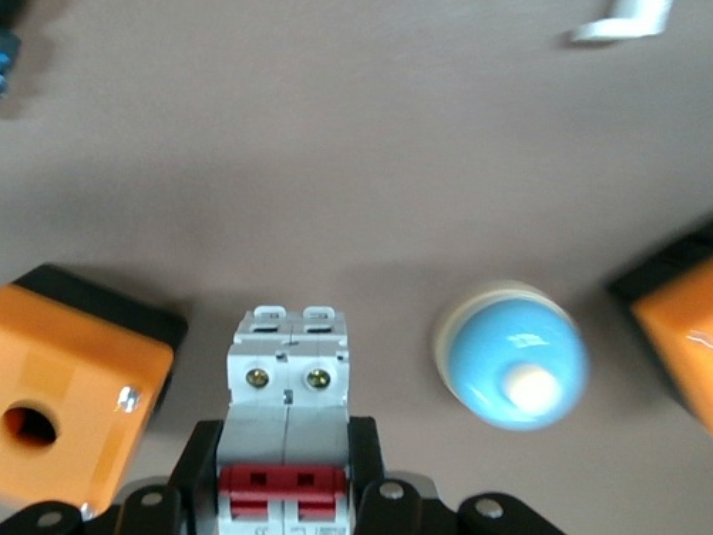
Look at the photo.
Comparing the circuit breaker seen at <285, 451> and pixel <646, 320>, the smaller distance from the camera belongs to the circuit breaker seen at <285, 451>.
The distance from the camera to pixel <659, 389> is 28.6 cm.
Of pixel <574, 46> and pixel <588, 303>, the lower depth value goes to pixel <574, 46>.
The image puts pixel <252, 26> at a depth of 22.3 cm.
When pixel <245, 26> and pixel <225, 532> are compared by distance to the camera, the closer is pixel <225, 532>.
